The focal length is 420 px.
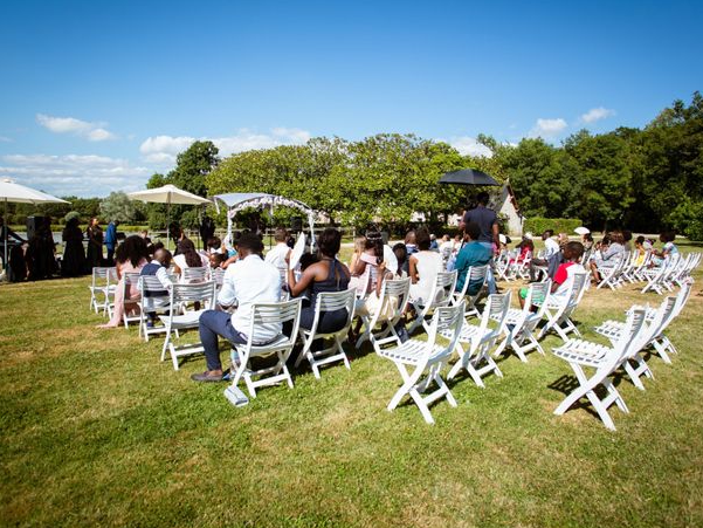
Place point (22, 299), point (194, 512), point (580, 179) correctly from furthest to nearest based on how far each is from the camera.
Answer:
point (580, 179)
point (22, 299)
point (194, 512)

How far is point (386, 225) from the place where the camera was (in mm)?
30940

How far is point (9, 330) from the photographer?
690 cm

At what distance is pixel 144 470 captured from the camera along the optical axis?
3.20 meters

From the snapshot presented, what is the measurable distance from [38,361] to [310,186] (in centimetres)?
2709

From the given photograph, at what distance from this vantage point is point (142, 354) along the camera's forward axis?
577 centimetres

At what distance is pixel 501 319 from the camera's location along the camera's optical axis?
5041 mm

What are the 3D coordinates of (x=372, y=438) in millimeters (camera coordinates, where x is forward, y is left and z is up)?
(3673, -182, -1502)

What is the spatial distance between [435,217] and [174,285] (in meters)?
33.0

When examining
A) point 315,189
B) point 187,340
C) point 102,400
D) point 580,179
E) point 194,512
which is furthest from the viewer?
point 580,179

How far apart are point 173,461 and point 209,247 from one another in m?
6.68

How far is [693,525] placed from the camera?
272 centimetres

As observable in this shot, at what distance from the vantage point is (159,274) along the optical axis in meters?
6.12

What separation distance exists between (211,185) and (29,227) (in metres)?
25.4

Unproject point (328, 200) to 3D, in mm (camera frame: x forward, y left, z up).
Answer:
(29702, 1644, 4450)

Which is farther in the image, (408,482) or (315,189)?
(315,189)

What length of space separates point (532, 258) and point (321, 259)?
26.3ft

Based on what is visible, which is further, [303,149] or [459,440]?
[303,149]

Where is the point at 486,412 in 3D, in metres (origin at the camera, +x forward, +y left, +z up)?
(4.14, -1.31, -1.45)

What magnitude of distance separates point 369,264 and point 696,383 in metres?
4.25

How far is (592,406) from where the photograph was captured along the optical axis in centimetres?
431

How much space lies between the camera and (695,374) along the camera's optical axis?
5.30 m

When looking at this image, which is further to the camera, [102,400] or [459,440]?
[102,400]
